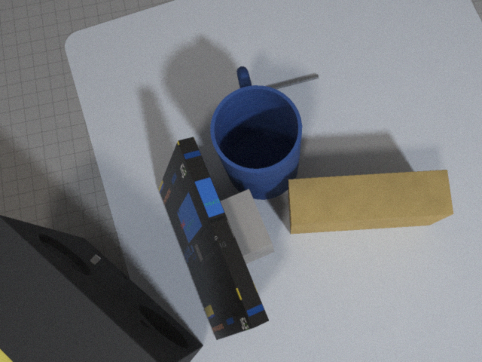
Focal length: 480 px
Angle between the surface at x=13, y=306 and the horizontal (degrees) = 0
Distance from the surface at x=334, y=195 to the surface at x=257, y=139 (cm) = 11.7
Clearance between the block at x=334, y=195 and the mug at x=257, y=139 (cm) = 0.5
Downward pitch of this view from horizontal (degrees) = 76
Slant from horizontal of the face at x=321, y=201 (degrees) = 0
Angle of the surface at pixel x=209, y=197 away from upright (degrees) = 67
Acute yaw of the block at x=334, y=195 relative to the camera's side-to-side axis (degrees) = 2
